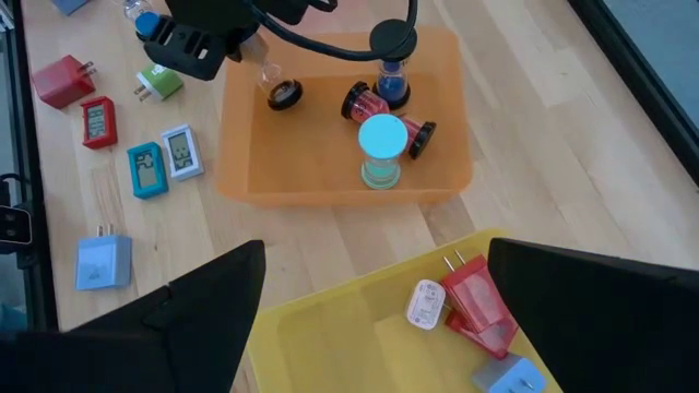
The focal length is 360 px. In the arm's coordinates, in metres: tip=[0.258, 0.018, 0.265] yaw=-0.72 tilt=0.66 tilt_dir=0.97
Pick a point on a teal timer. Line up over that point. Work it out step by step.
Teal timer: pixel (381, 147)
Where the gripper would land: (381, 289)
Error right in the image: about 0.003 m
Error up in the image: about 0.118 m
Image right, in the arm's axes = (cos(yaw), sin(yaw)) = (cos(-0.72), sin(-0.72)) = (0.752, -0.659)
Image up, in the arm's axes = (-sin(yaw), cos(yaw)) = (0.659, 0.752)
Move = error right * image right + error up * image up = 0.003 * (0.752, -0.659) + 0.118 * (0.659, 0.752) = (0.080, 0.087) m
Goal = tip + move = (0.258, 0.018) + (0.080, 0.087) = (0.338, 0.105) m
Distance to move = sqrt(0.080^2 + 0.087^2) = 0.118 m
Lined up to begin with (within 0.02 m)? 0.118 >= 0.02, so no
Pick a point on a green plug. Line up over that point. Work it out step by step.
Green plug: pixel (162, 81)
Where the gripper would land: (381, 289)
Error right in the image: about -0.264 m
Error up in the image: about 0.246 m
Image right, in the arm's axes = (cos(yaw), sin(yaw)) = (cos(-0.72), sin(-0.72)) = (0.752, -0.659)
Image up, in the arm's axes = (-sin(yaw), cos(yaw)) = (0.659, 0.752)
Move = error right * image right + error up * image up = -0.264 * (0.752, -0.659) + 0.246 * (0.659, 0.752) = (-0.036, 0.359) m
Goal = tip + move = (0.258, 0.018) + (-0.036, 0.359) = (0.222, 0.377) m
Distance to move = sqrt((-0.036)^2 + 0.359^2) = 0.361 m
Lined up to begin with (within 0.02 m)? 0.361 >= 0.02, so no
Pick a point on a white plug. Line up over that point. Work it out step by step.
White plug: pixel (425, 305)
Where the gripper would land: (381, 289)
Error right in the image: about 0.040 m
Error up in the image: about -0.015 m
Image right, in the arm's axes = (cos(yaw), sin(yaw)) = (cos(-0.72), sin(-0.72)) = (0.752, -0.659)
Image up, in the arm's axes = (-sin(yaw), cos(yaw)) = (0.659, 0.752)
Move = error right * image right + error up * image up = 0.040 * (0.752, -0.659) + (-0.015) * (0.659, 0.752) = (0.020, -0.038) m
Goal = tip + move = (0.258, 0.018) + (0.020, -0.038) = (0.278, -0.020) m
Distance to move = sqrt(0.020^2 + (-0.038)^2) = 0.043 m
Lined up to begin with (within 0.02 m)? 0.043 >= 0.02, so no
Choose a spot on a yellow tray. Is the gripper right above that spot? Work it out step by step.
Yellow tray: pixel (327, 326)
Where the gripper would land: (381, 289)
Error right in the image: about -0.057 m
Error up in the image: about -0.038 m
Image right, in the arm's axes = (cos(yaw), sin(yaw)) = (cos(-0.72), sin(-0.72)) = (0.752, -0.659)
Image up, in the arm's axes = (-sin(yaw), cos(yaw)) = (0.659, 0.752)
Move = error right * image right + error up * image up = -0.057 * (0.752, -0.659) + (-0.038) * (0.659, 0.752) = (-0.068, 0.009) m
Goal = tip + move = (0.258, 0.018) + (-0.068, 0.009) = (0.190, 0.027) m
Distance to move = sqrt((-0.068)^2 + 0.009^2) = 0.069 m
Lined up (within 0.02 m)? 0.069 >= 0.02, so no
